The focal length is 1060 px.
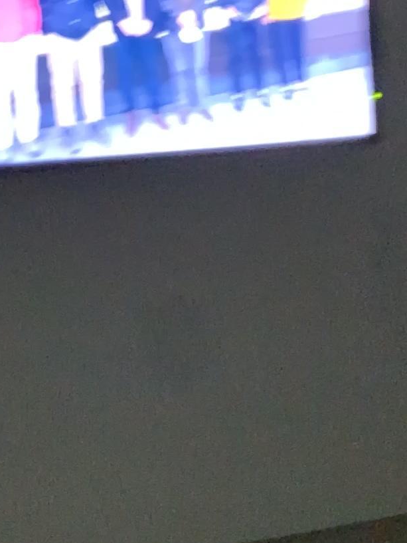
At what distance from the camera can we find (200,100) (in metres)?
2.23

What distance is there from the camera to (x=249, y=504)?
7.86 ft

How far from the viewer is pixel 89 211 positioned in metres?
2.23

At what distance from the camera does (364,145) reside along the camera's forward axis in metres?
2.39

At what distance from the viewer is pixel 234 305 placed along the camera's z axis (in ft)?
7.68

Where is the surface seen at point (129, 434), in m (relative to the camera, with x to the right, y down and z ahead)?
(-0.16, 0.35, 2.30)

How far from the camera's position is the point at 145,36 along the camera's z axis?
217cm

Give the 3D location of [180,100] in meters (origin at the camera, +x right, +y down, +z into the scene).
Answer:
(-0.05, -0.36, 2.22)

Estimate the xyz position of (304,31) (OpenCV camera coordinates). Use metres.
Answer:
(0.21, -0.51, 2.26)

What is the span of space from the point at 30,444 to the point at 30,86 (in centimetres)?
75

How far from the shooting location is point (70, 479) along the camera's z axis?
2.27m

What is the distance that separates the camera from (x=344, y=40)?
2283 mm

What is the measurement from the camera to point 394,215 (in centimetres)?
243
